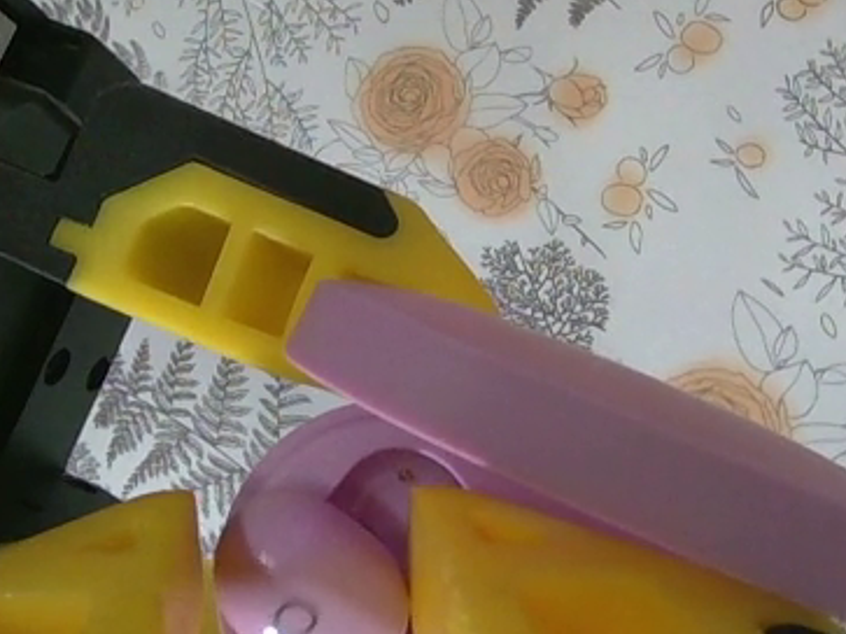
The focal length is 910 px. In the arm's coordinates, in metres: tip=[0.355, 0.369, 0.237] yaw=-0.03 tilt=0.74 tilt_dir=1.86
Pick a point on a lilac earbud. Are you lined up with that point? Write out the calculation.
Lilac earbud: pixel (299, 593)
Where the gripper would land, going straight down: (310, 530)
Gap right in the picture ~ -0.001 m
Gap up in the picture ~ -0.006 m
Picture right, in the arm's axes = (cos(yaw), sin(yaw)) = (cos(-0.03), sin(-0.03)) = (1.000, -0.030)
Picture up, in the arm's axes = (-sin(yaw), cos(yaw)) = (0.030, 1.000)
Move = gap right * picture right + gap up * picture up = -0.001 * (1.000, -0.030) + (-0.006) * (0.030, 1.000) = (-0.001, -0.006) m
Goal = tip + move = (0.355, 0.369) + (-0.001, -0.006) = (0.354, 0.363) m
Distance to move = sqrt((-0.001)**2 + (-0.006)**2) = 0.006 m
Lined up (within 0.02 m)? 0.006 < 0.02, so yes
